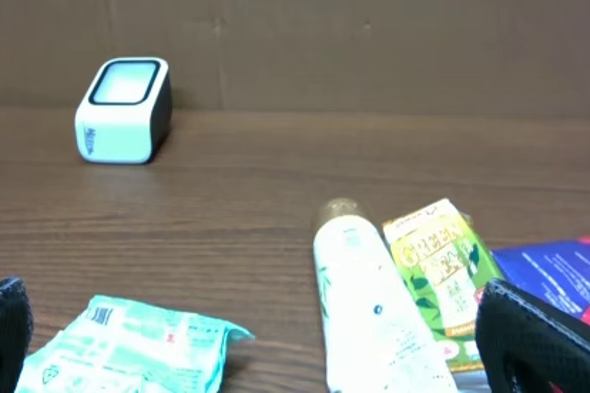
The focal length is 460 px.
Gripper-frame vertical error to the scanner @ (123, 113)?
Shift 12.0 cm down.
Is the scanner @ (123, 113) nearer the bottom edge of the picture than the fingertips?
No.
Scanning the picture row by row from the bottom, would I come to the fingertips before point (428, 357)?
No.
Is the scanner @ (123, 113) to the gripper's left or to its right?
Easy: left.
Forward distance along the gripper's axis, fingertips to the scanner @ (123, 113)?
I'd say 40.3 cm.
